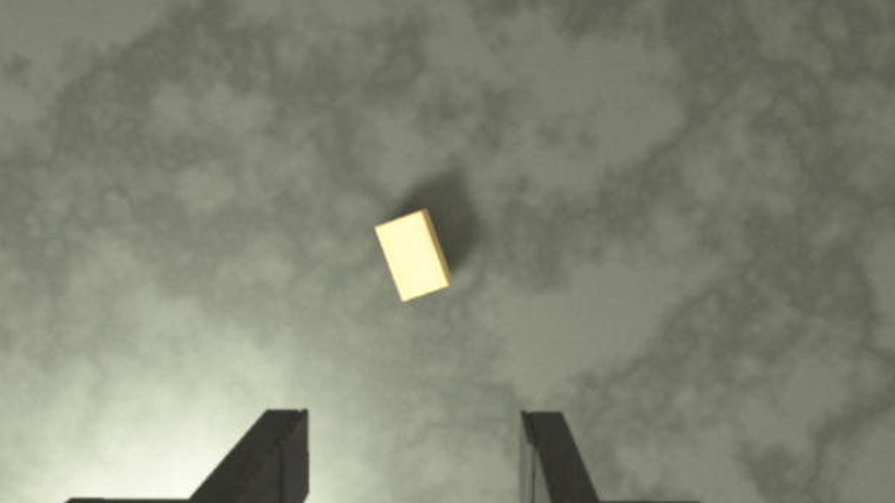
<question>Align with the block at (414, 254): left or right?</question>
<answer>left</answer>
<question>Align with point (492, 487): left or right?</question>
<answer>right</answer>
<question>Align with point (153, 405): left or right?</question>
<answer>left</answer>
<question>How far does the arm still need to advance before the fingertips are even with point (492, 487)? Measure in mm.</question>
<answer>215 mm forward.</answer>
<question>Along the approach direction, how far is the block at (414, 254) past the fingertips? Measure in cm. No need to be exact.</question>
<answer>19 cm in the pointing direction.</answer>
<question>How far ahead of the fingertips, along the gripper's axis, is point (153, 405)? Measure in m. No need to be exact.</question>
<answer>0.22 m more.</answer>
